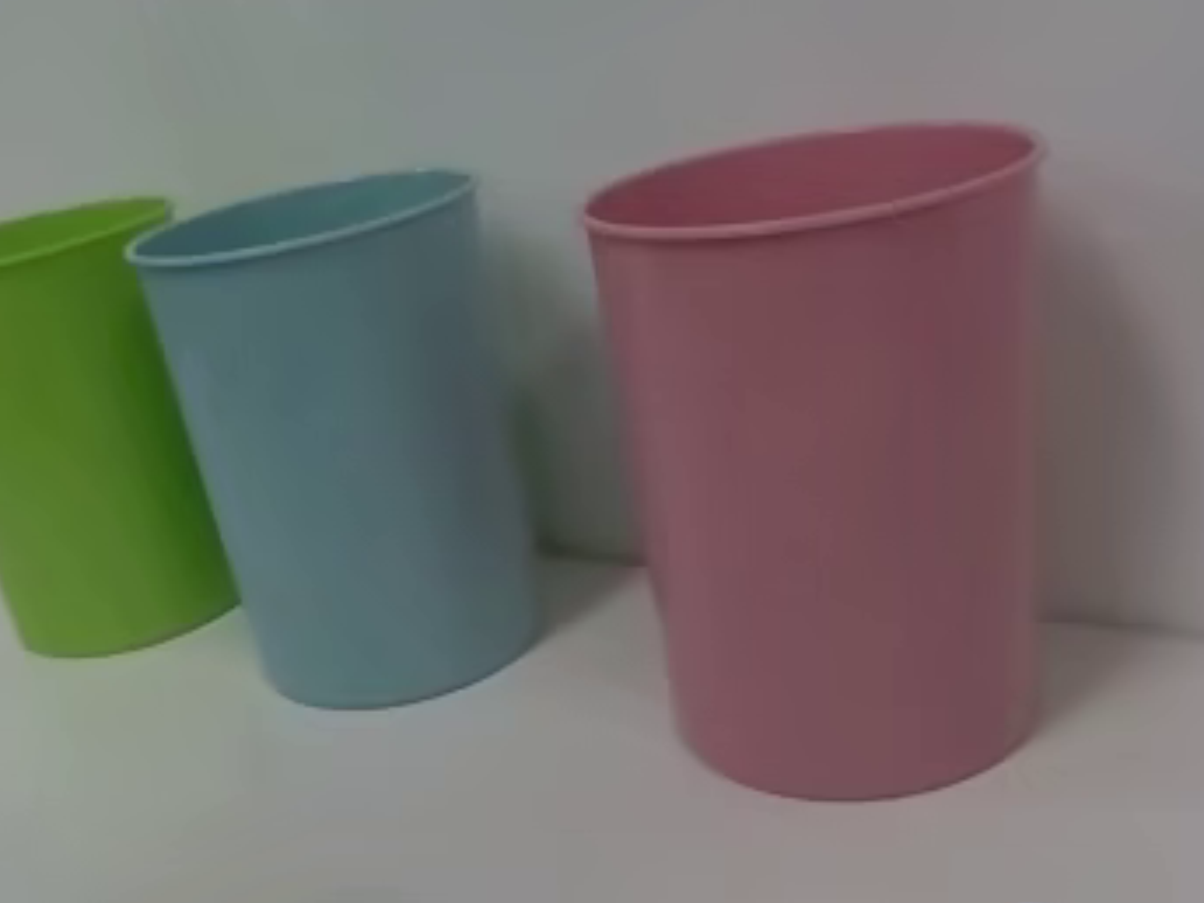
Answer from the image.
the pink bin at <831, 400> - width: 14.0 cm
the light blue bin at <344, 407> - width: 14.2 cm
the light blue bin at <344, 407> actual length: 26.5 cm
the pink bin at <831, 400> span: 26.6 cm
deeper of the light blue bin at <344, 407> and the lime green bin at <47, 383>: the lime green bin
